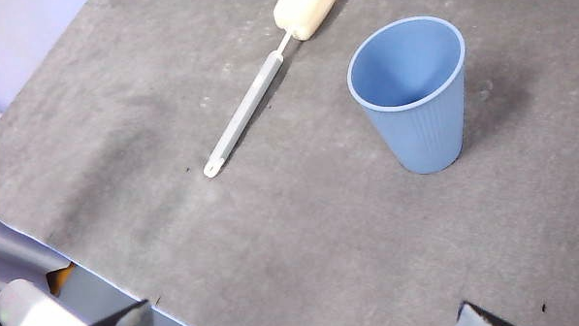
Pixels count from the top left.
What is the lateral distance, with direction, from the gripper tips to the cup, in centimeters? Round it. Reply in plain English.
Answer:
8 cm to the right.
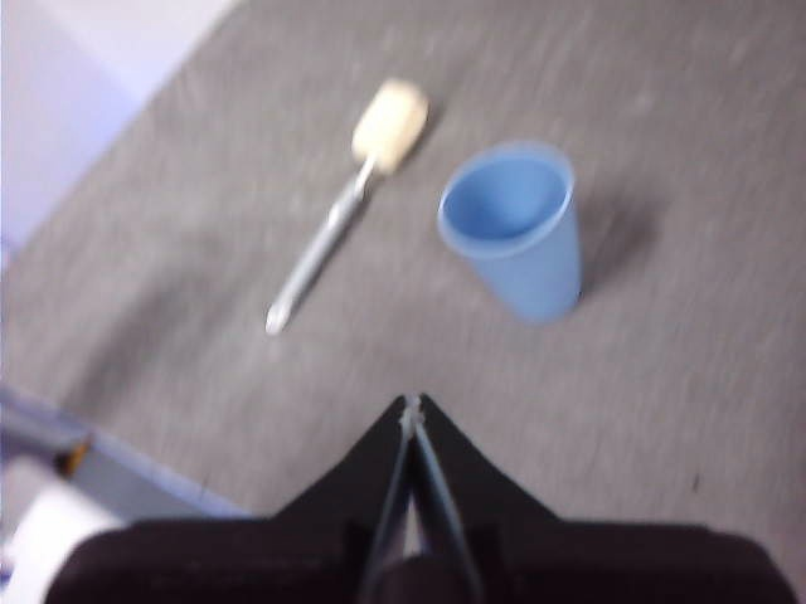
What is the lateral distance, with direction, from the gripper tips to the cup, in centimeters? Round it. Reply in plain English.
Answer:
7 cm to the right.
